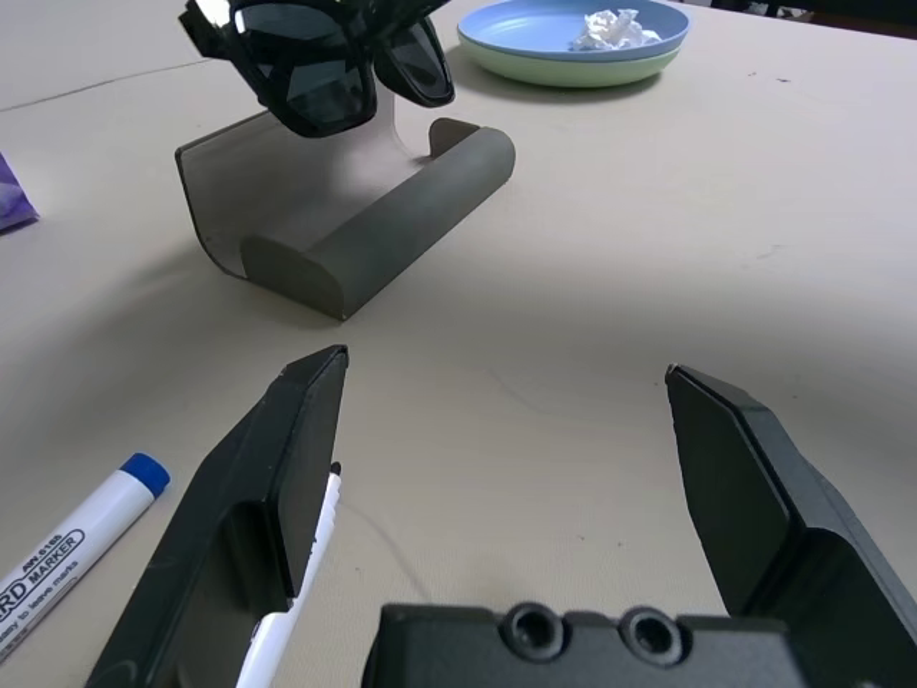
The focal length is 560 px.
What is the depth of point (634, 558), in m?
0.168
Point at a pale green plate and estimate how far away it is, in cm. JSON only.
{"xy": [572, 72], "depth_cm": 42.2}
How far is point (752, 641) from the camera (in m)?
0.055
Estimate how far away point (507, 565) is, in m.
0.166
